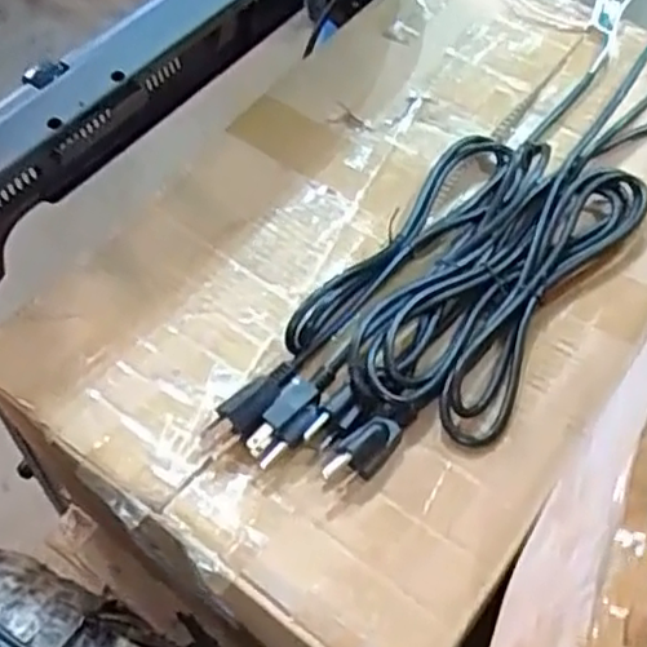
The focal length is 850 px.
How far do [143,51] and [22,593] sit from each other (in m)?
0.346

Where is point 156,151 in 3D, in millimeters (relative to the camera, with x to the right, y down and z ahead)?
(-122, -126, 617)

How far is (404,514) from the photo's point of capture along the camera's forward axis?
1.616 ft

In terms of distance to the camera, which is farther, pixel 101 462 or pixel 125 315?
pixel 125 315

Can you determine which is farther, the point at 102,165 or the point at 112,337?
the point at 102,165

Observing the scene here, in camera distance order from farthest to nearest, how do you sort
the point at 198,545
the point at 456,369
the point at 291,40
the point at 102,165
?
the point at 291,40 → the point at 102,165 → the point at 456,369 → the point at 198,545

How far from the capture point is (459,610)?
0.462m

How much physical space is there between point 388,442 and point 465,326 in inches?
3.89

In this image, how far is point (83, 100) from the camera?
501mm

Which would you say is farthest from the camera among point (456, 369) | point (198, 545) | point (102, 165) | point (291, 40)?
point (291, 40)

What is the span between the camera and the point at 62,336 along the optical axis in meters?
0.552

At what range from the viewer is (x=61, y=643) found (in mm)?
524

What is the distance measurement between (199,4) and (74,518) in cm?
45.4

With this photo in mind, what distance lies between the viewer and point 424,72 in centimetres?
67.7

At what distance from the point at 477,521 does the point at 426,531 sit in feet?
0.095

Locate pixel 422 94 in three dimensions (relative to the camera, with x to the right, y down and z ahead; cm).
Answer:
(7.9, -18.2, 66.3)

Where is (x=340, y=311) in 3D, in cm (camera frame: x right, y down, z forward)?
(1.1, -0.8, 53.5)

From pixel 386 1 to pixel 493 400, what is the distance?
397mm

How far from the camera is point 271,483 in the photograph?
0.503m

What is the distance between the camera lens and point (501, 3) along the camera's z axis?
0.710m

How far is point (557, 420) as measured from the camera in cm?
51.3

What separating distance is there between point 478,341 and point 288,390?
0.425ft

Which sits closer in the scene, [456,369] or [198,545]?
[198,545]
